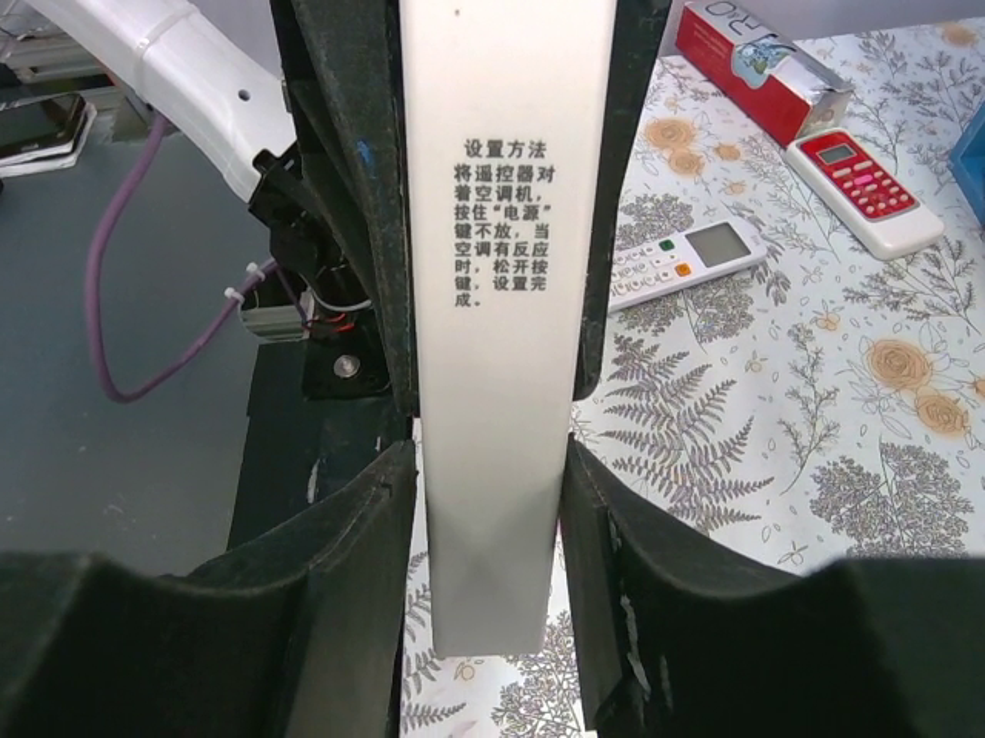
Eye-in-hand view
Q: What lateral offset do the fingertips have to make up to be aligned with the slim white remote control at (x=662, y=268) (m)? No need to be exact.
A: Just about 0.12 meters right.
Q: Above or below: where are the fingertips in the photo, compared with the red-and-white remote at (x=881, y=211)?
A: The fingertips appear below the red-and-white remote at (x=881, y=211) in the photo.
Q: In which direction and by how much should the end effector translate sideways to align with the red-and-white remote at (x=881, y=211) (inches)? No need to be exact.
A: From here, 12 inches right.
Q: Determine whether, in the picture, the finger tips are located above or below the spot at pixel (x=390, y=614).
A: In the picture, the finger tips are above the spot at pixel (x=390, y=614).
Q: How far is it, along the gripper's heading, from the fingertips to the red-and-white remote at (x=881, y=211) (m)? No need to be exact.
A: About 0.31 meters along the axis.
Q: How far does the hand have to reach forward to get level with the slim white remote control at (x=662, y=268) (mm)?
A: Roughly 266 millimeters ahead of the tips.
